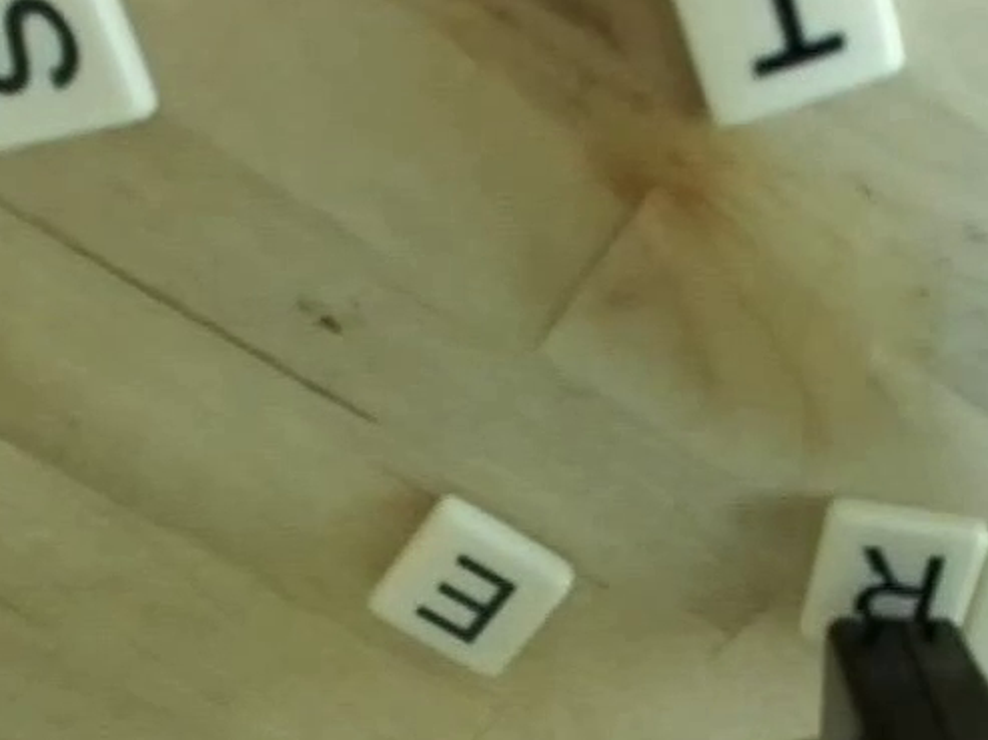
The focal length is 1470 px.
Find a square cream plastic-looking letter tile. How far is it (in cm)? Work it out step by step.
Location: (898, 554)
Opposite edges: (814, 565), (973, 589)
Size in the image = √((973 − 814)² + (589 − 565)²) = 161 px
Physical size ≈ 1.9 cm
Distance = focal length × physical size / size in the image = 1470 × 1.9 / 161 = 17.3 cm
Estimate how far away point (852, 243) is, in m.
0.152
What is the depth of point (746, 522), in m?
0.173
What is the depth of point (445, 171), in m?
0.150
